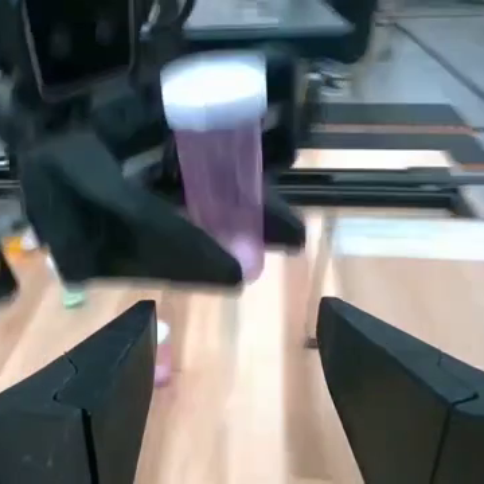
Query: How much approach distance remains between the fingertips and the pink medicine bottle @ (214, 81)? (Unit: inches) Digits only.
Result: 0.7
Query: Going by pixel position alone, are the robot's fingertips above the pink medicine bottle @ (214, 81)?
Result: no
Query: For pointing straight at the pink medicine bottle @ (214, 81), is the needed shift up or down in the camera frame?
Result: up
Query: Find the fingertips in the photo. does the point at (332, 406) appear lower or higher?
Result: lower
